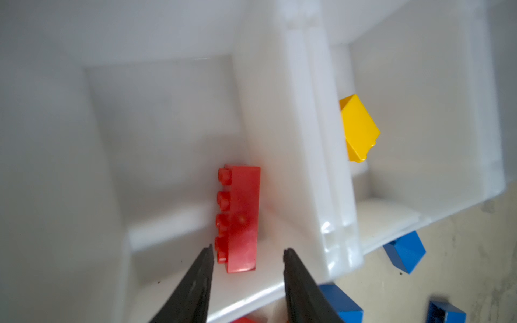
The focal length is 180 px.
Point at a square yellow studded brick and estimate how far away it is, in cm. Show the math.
Location: (361, 130)
Edge pixels: (355, 94), (366, 157)
Size in the image = √((366 − 355)² + (157 − 94)²) = 64 px
Physical size ≈ 4.6 cm
Distance = focal length × physical size / size in the image = 180 × 4.6 / 64 = 12.9 cm
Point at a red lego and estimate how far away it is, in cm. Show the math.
Location: (239, 178)
Edge pixels: (234, 272), (239, 166)
Size in the image = √((239 − 234)² + (272 − 166)²) = 106 px
Physical size ≈ 6.4 cm
Distance = focal length × physical size / size in the image = 180 × 6.4 / 106 = 10.9 cm
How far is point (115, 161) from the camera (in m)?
0.123
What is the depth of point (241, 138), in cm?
14.7
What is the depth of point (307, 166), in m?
0.079
